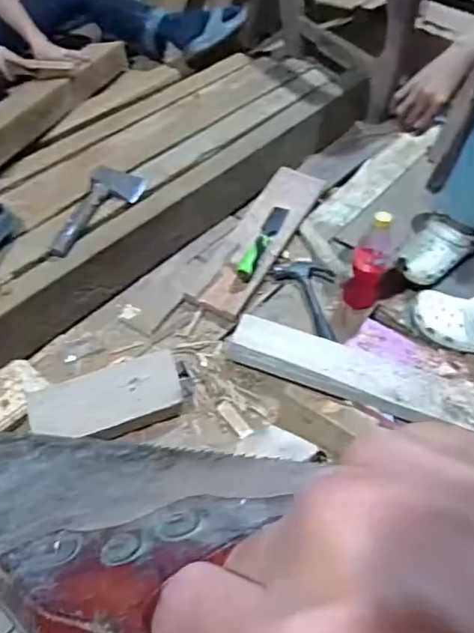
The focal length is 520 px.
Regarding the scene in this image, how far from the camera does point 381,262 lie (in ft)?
3.18

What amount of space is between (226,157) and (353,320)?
0.46m

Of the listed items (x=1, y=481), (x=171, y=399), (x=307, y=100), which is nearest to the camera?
(x=1, y=481)

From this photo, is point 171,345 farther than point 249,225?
No

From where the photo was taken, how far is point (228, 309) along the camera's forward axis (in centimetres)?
101.8

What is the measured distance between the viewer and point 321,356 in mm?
906

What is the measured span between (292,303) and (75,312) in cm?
42.8

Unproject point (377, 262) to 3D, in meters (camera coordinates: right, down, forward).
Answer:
(0.257, -0.099, 0.969)

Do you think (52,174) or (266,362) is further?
(52,174)

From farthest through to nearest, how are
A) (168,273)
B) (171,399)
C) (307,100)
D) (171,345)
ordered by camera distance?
(307,100) > (168,273) > (171,345) > (171,399)

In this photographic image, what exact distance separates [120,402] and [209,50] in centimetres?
109.8

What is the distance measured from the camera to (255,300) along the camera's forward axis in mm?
1052

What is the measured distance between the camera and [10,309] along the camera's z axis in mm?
875

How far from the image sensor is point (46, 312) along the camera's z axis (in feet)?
3.09

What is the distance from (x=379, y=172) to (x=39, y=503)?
125.3 cm

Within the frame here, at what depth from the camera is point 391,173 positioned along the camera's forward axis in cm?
131.4

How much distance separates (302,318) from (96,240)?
0.43 meters

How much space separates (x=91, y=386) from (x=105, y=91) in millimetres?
888

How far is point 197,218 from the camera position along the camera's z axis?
1084mm

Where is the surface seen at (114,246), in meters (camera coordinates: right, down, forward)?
(-0.239, -0.136, 0.997)

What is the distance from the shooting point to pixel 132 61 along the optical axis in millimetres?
1546

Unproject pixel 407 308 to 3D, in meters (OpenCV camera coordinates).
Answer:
(0.340, -0.016, 1.053)

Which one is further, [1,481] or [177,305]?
[177,305]
